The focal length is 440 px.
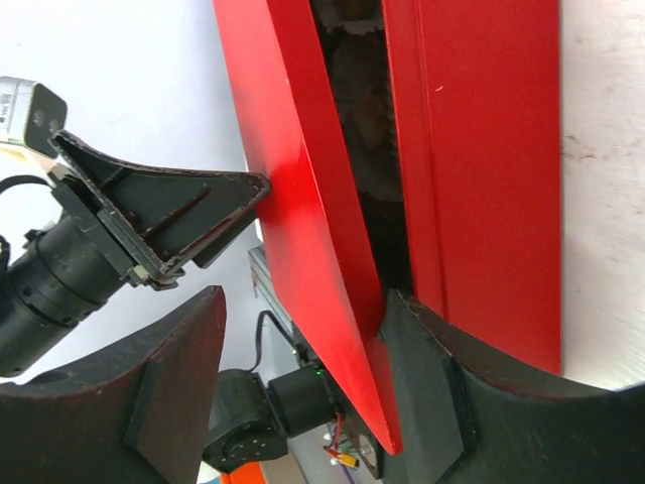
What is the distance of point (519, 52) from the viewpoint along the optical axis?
0.466 feet

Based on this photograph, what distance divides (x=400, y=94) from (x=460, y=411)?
0.091 m

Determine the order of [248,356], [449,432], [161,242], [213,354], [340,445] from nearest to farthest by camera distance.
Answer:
[449,432] → [213,354] → [161,242] → [340,445] → [248,356]

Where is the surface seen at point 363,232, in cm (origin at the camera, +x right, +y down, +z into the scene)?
(1.3, -0.3, 14.0)

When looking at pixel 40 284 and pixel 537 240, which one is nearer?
pixel 537 240

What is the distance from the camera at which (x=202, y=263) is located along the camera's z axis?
1.098 ft

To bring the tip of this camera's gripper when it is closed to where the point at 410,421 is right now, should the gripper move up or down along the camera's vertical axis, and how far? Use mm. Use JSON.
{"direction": "down", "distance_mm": 26}

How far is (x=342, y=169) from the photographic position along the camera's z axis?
0.446 ft

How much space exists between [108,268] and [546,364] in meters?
0.245

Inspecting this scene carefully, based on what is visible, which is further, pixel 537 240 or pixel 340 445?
pixel 340 445

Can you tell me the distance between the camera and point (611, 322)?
0.522ft

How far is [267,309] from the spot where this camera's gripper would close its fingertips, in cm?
54.8

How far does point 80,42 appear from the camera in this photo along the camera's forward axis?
505 millimetres

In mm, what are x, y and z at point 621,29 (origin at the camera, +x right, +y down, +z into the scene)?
(89, -63, 131)

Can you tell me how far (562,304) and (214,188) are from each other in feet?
0.623

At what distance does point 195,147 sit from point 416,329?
0.556 metres

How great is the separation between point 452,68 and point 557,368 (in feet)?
0.429

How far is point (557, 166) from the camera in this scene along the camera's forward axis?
6.23 inches

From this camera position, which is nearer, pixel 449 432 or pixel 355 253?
pixel 449 432

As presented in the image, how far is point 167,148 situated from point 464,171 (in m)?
0.523

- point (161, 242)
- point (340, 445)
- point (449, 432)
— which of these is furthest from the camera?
point (340, 445)

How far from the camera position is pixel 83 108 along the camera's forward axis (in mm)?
530

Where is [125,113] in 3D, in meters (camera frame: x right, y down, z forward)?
(-0.253, -0.165, 0.551)

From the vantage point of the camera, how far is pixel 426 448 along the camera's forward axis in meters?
0.095

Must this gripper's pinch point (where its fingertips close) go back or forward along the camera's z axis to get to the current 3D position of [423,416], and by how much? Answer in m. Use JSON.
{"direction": "back", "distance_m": 0.052}

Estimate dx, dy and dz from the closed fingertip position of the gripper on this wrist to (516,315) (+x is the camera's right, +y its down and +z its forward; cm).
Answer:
(8.0, 0.9, 1.7)

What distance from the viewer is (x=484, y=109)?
141 millimetres
